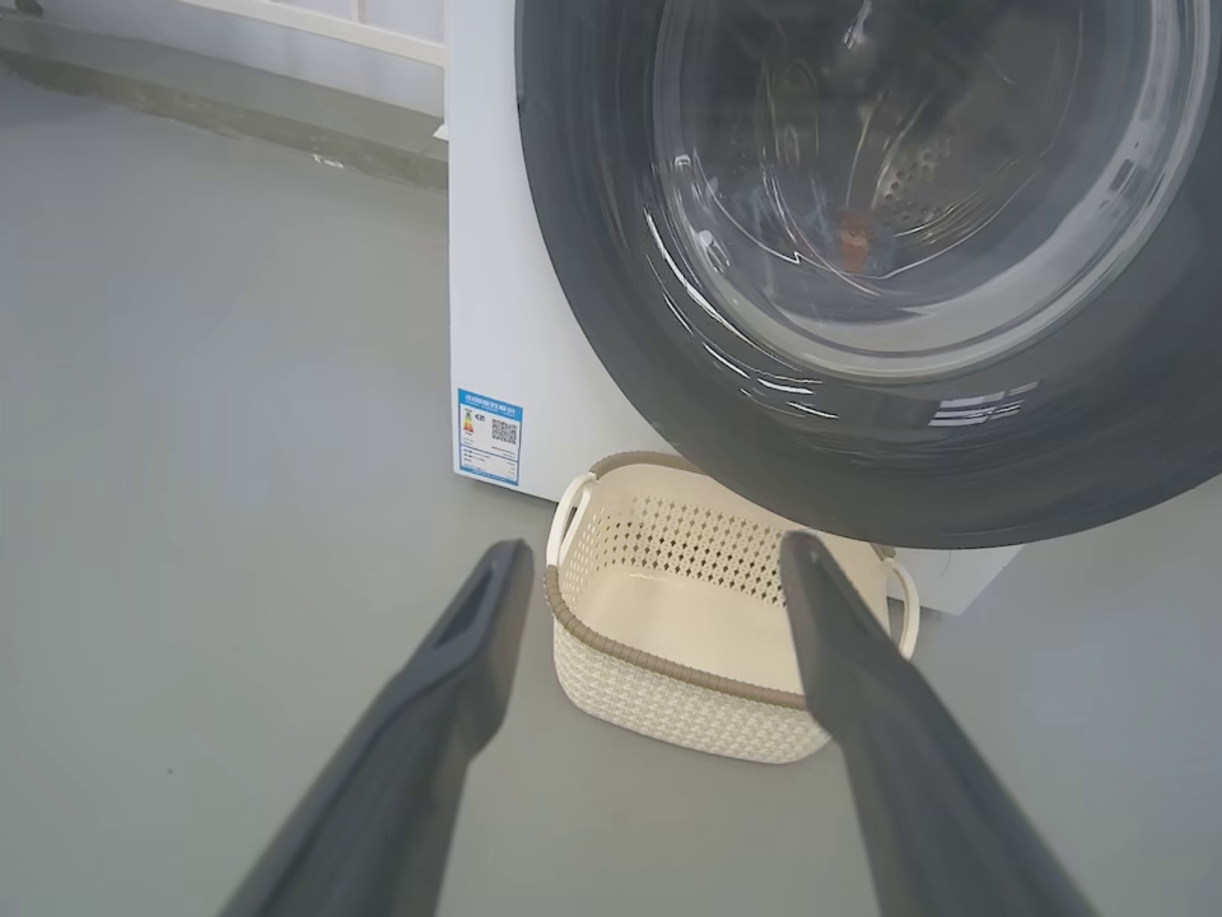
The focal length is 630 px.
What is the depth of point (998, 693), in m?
0.60
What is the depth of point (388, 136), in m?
1.07
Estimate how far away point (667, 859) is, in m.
0.43
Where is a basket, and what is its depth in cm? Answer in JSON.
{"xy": [674, 688], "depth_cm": 41.1}
